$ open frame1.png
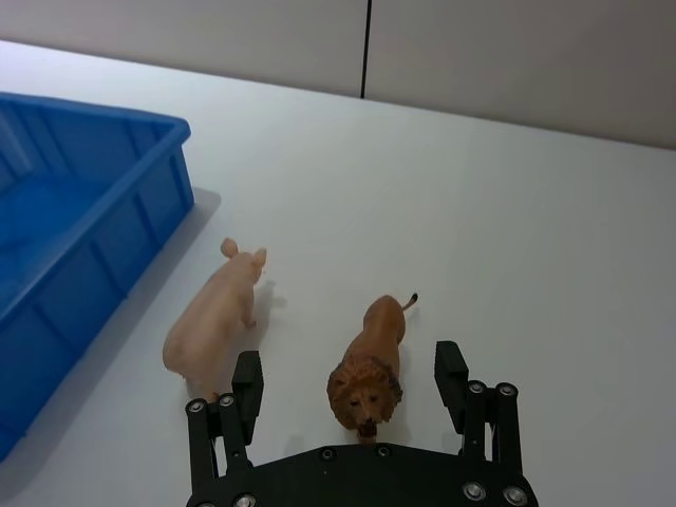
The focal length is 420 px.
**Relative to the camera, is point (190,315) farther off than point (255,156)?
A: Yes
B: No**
B: No

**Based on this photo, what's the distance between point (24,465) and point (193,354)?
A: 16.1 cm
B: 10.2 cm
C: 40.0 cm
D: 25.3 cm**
B: 10.2 cm

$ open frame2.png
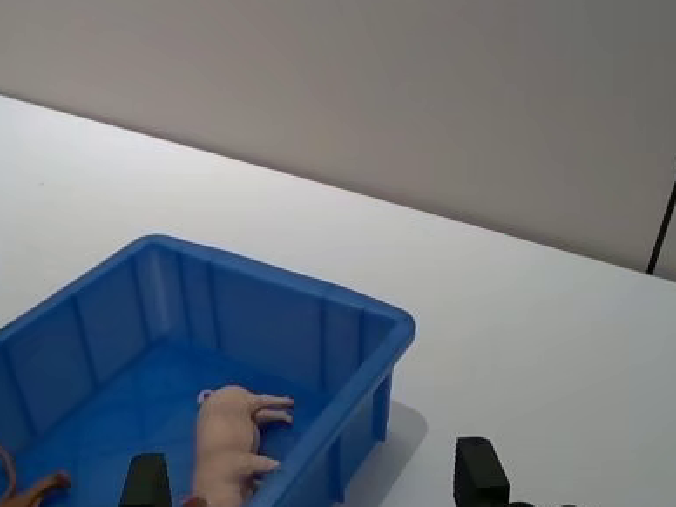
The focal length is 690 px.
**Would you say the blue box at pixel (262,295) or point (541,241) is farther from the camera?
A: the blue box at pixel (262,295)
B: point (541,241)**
B: point (541,241)

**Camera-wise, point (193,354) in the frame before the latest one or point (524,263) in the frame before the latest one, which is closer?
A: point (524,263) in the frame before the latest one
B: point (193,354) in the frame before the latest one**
B: point (193,354) in the frame before the latest one

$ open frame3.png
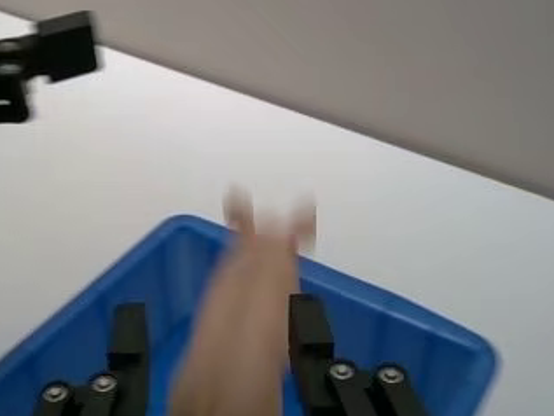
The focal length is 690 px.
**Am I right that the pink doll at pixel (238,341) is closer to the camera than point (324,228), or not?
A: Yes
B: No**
A: Yes

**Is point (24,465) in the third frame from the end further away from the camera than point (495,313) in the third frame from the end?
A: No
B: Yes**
A: No

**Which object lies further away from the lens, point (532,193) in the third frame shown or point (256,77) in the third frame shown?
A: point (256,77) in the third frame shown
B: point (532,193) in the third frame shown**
A: point (256,77) in the third frame shown

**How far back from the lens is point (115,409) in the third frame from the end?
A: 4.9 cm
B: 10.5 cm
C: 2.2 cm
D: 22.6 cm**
D: 22.6 cm

